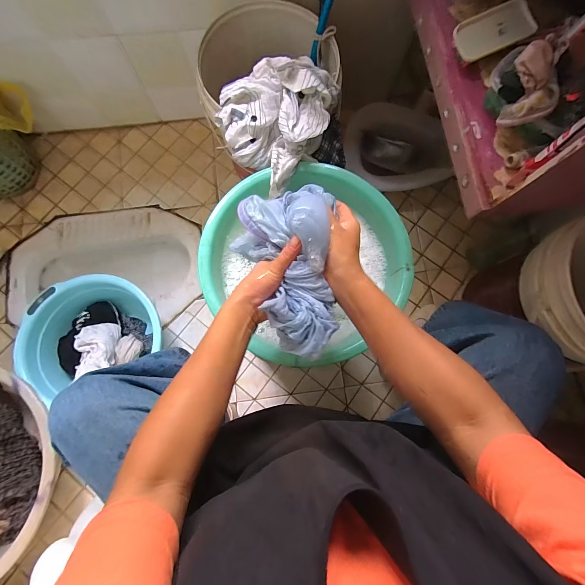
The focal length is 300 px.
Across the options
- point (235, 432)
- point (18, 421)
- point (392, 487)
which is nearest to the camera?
point (392, 487)

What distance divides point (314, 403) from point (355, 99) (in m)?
0.92

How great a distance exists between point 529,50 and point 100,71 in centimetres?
95.0

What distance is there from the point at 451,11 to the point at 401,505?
0.81 metres

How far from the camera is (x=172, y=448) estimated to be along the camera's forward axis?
0.29 meters

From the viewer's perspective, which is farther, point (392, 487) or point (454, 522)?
point (392, 487)

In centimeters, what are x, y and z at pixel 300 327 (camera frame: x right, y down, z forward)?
(0.9, 3.9, 33.9)

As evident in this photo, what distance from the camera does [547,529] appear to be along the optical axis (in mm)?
188

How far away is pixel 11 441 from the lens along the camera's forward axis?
29.20 inches

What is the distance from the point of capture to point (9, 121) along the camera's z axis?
0.78 metres

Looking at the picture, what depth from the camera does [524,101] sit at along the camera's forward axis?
1.475 ft

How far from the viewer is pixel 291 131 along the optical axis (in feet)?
1.65

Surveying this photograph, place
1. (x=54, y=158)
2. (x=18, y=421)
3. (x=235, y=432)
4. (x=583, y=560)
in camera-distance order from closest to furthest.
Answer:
(x=583, y=560), (x=235, y=432), (x=18, y=421), (x=54, y=158)

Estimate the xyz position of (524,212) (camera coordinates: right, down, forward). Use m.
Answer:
(0.630, -0.217, 0.806)

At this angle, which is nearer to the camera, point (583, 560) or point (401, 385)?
point (583, 560)

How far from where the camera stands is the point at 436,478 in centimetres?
23.5

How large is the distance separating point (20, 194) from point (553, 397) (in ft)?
4.20

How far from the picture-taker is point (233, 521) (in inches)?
8.93

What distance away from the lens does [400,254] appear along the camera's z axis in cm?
52.2

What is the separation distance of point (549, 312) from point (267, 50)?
0.84 meters

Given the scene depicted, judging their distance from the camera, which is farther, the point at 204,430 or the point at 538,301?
the point at 538,301

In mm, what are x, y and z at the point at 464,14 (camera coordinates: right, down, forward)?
(324, -522, 558)

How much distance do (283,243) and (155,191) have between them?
2.525 feet
